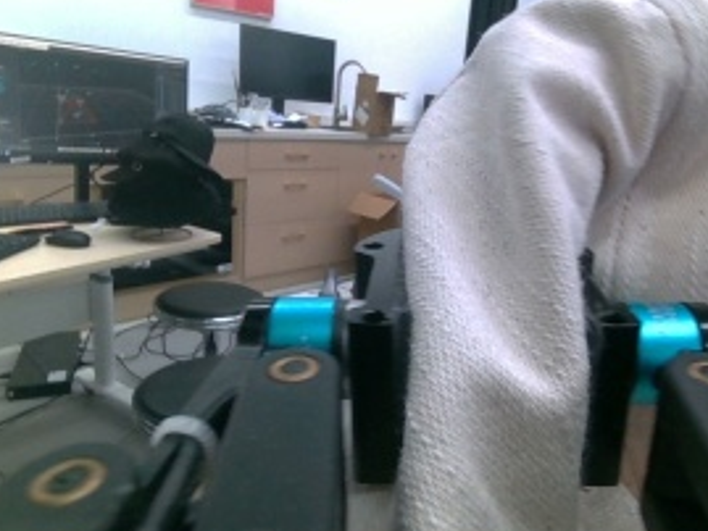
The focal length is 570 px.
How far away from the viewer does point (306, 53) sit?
331.7 centimeters

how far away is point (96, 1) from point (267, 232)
132.2 centimeters

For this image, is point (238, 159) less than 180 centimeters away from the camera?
No

